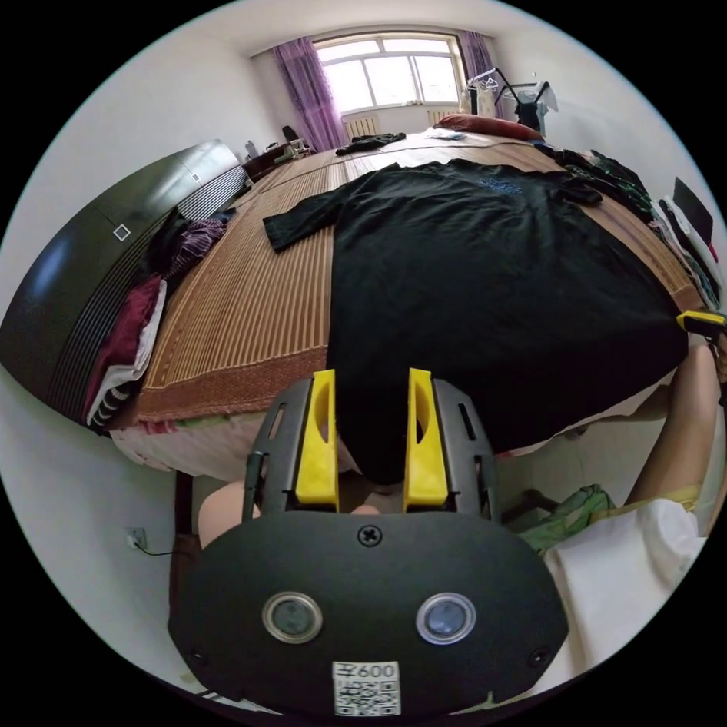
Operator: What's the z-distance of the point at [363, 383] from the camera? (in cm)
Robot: 21.2 cm
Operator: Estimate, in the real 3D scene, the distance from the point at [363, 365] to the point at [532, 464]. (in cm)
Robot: 80.3 cm
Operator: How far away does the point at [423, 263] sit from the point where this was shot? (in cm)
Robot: 28.0 cm
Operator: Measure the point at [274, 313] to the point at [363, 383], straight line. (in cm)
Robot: 18.9 cm
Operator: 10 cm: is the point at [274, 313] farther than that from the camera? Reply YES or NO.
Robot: YES
